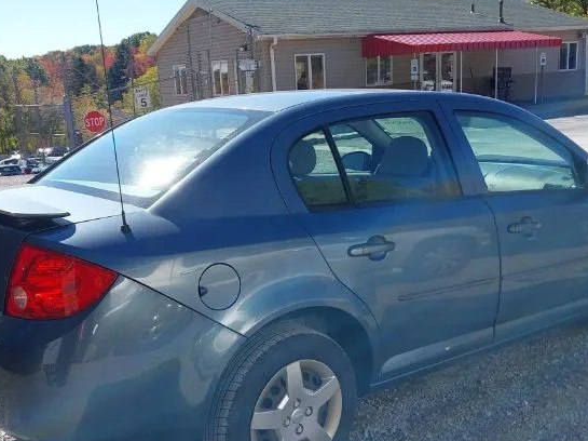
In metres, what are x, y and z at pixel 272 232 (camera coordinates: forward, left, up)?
(2.74, 0.09, -0.05)

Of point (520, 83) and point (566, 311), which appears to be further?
point (520, 83)

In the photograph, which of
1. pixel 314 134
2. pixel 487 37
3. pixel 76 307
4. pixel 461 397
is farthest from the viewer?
pixel 487 37

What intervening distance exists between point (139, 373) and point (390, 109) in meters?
1.71

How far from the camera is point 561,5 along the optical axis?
46.4 m

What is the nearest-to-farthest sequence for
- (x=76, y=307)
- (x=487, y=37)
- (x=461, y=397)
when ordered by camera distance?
(x=76, y=307), (x=461, y=397), (x=487, y=37)

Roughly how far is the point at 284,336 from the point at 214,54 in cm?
2571

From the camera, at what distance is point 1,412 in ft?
8.32

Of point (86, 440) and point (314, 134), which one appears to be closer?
point (86, 440)

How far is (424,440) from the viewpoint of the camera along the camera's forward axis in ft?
10.7

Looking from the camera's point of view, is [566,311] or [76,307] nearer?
[76,307]

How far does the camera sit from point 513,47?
2725 centimetres

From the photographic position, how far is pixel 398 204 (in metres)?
3.16

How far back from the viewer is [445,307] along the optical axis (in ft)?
10.6

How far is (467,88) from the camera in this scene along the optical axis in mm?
30059

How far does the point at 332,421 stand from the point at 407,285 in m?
0.68

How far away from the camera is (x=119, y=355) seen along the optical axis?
96.0 inches

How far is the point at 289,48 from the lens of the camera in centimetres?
2467

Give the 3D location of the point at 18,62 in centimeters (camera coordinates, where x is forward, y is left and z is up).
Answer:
(7018, 2793, 1603)

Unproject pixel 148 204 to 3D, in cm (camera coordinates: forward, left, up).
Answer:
(268, 57, 6)

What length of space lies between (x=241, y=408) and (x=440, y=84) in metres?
26.1

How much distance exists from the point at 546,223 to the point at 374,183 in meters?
1.05

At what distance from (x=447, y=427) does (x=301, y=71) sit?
74.7 feet
